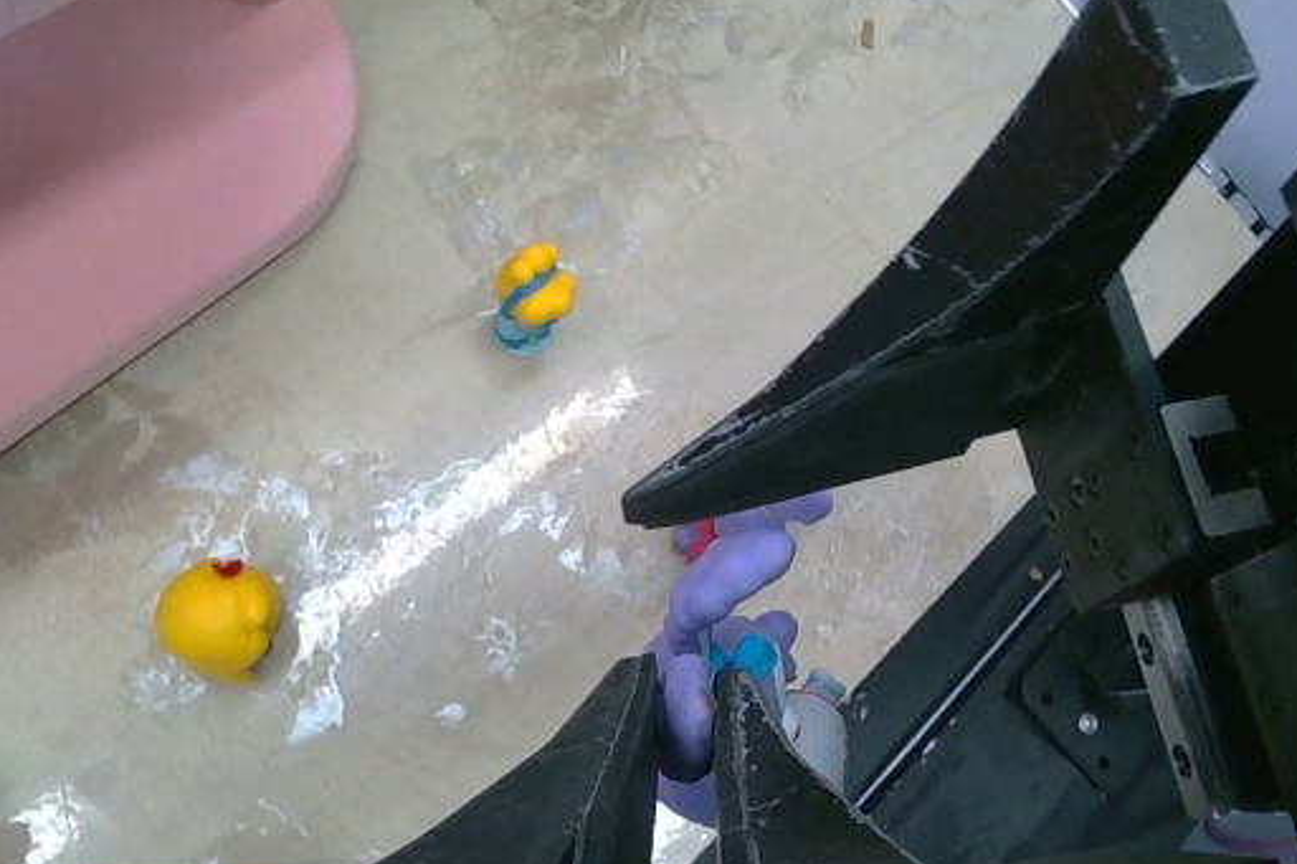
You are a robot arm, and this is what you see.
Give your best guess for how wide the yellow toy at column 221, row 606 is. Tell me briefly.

Best guess: 3.5 centimeters.

